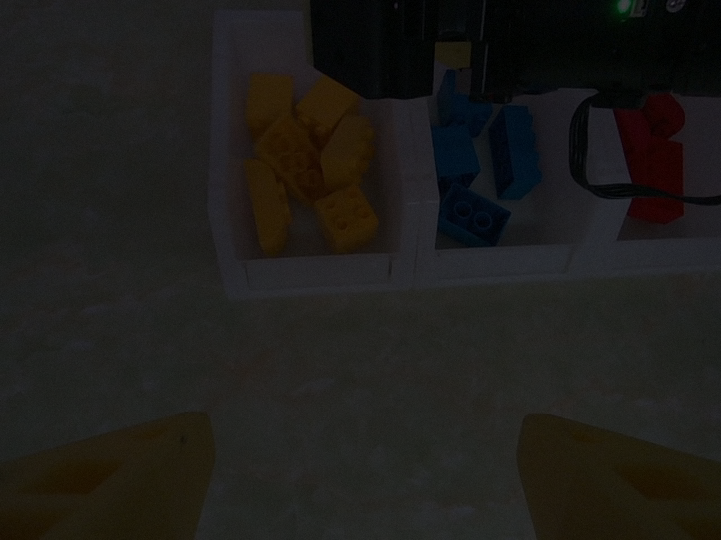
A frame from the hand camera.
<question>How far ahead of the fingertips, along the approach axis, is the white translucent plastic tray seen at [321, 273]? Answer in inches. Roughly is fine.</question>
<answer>7</answer>
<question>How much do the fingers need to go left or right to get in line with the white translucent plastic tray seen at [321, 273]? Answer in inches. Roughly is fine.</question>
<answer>1 to the left</answer>
